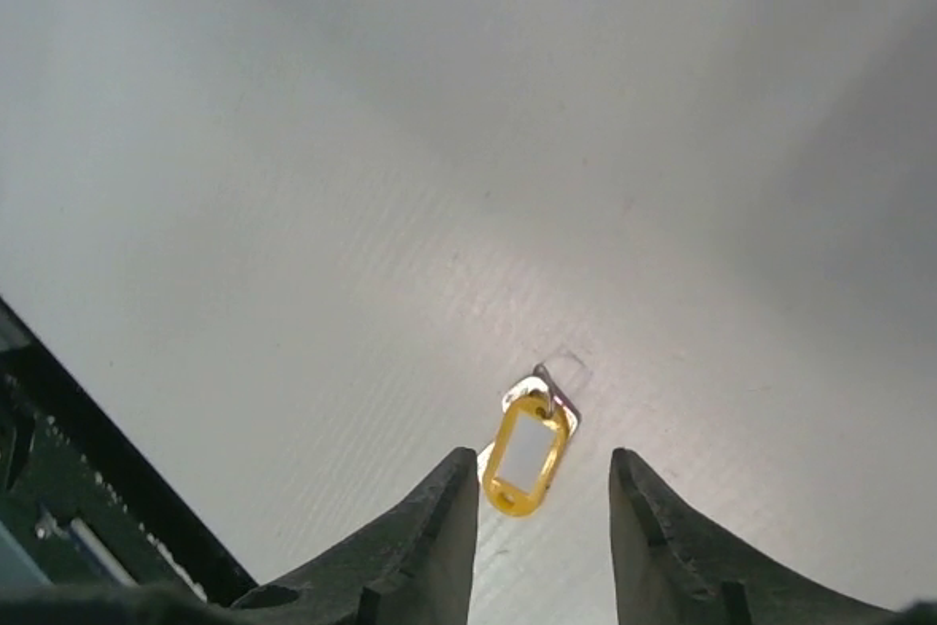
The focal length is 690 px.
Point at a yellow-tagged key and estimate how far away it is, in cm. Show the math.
Position in the image: (532, 436)
Edge pixels: (494, 442), (555, 466)
Size in the image = sqrt((555 - 494)^2 + (466 - 442)^2) = 66 px
Real size: about 2.2 cm
Distance from the camera = focal length * real size / size in the image = 690 * 2.2 / 66 = 23.0 cm
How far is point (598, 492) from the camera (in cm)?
22.2
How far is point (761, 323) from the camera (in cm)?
18.2
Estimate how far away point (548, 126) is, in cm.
19.1
